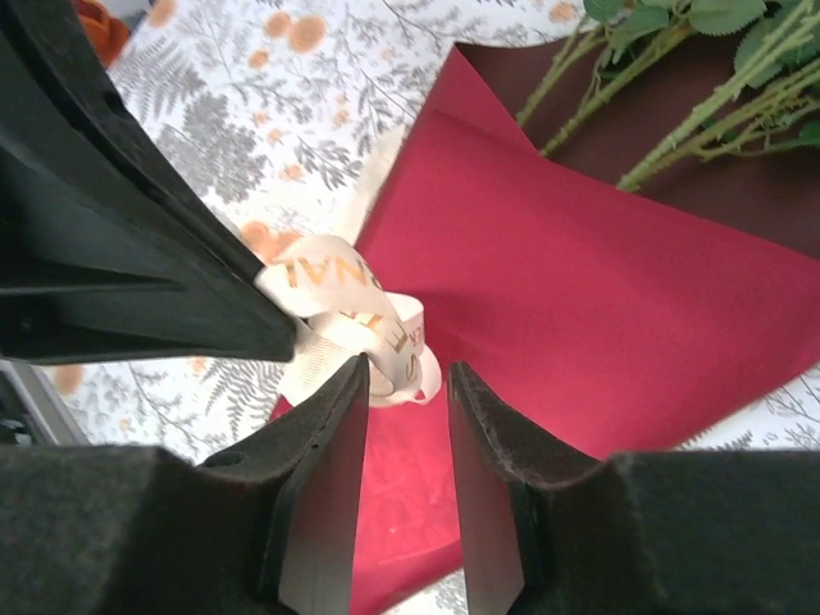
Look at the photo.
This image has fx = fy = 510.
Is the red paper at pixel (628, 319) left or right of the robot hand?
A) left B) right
B
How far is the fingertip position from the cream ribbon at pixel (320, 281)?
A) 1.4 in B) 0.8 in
A
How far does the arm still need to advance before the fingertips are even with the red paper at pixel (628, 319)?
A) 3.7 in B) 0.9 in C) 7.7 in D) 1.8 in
A
